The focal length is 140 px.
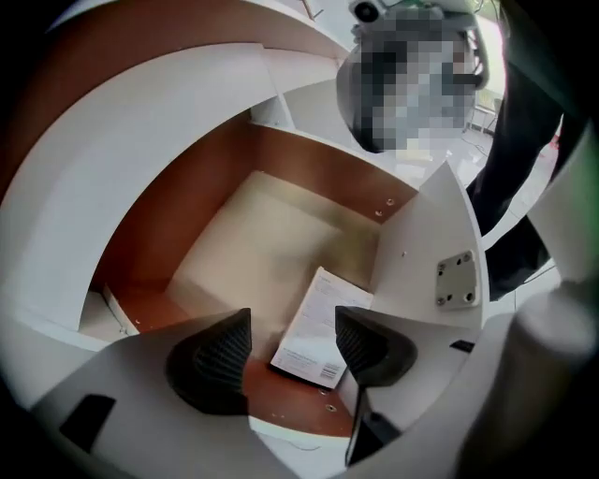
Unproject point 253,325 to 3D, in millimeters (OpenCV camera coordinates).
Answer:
(-57, 107, 158)

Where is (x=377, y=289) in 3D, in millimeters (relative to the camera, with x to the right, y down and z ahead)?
(106, 66, 171)

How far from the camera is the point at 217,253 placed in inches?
7.48

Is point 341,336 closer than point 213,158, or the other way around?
point 341,336

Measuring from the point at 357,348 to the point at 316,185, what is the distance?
0.734 feet

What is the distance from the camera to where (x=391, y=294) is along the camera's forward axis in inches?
5.52

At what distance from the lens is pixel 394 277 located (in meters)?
0.148

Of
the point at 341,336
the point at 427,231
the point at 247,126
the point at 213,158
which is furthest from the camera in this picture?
the point at 247,126

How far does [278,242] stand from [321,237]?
66 millimetres

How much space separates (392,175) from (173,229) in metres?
0.287

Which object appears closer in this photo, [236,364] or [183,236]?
[236,364]

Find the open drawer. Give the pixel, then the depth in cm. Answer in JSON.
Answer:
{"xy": [186, 220], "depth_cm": 15.7}

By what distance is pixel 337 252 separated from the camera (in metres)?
0.207

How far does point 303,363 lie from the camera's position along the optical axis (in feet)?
0.442

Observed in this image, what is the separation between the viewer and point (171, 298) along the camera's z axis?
0.153 m

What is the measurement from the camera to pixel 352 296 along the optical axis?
0.172m

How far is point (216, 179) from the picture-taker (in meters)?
0.178

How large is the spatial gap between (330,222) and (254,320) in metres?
0.182
